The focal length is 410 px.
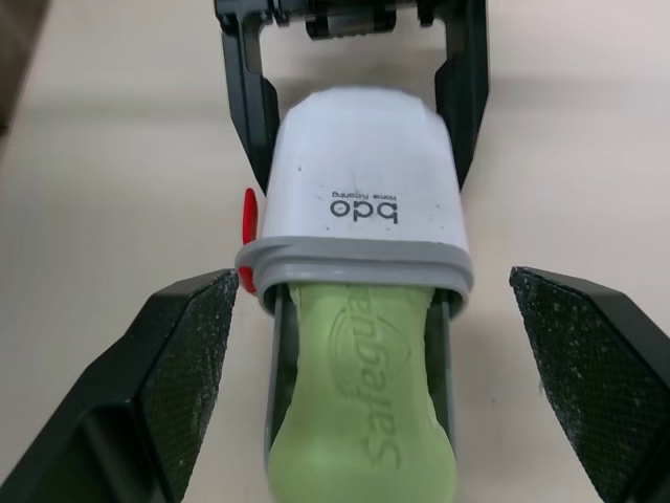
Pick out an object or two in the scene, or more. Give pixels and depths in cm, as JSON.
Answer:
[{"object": "green soap", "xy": [362, 419], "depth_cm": 8.9}]

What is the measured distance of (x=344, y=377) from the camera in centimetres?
9.2

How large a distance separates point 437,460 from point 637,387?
0.142 ft

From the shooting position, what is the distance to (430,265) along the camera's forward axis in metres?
0.103

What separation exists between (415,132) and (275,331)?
0.073 metres

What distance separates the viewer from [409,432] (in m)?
0.088

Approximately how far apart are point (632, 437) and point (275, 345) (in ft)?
0.254

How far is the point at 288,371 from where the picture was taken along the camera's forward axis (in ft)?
0.340

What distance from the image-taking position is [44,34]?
0.210 m

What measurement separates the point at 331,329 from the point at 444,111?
0.301 feet

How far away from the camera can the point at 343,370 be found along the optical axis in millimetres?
93

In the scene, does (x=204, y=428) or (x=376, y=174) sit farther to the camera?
(x=376, y=174)

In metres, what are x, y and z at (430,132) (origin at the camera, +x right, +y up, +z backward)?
(0.030, 0.038, -0.129)

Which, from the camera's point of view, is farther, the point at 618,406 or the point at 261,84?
the point at 261,84

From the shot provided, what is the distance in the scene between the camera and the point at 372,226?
10.9cm

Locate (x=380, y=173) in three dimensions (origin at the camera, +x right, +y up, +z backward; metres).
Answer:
(0.013, 0.023, -0.118)

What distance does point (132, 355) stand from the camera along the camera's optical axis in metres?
0.061

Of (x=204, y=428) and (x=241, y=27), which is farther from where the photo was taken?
(x=241, y=27)
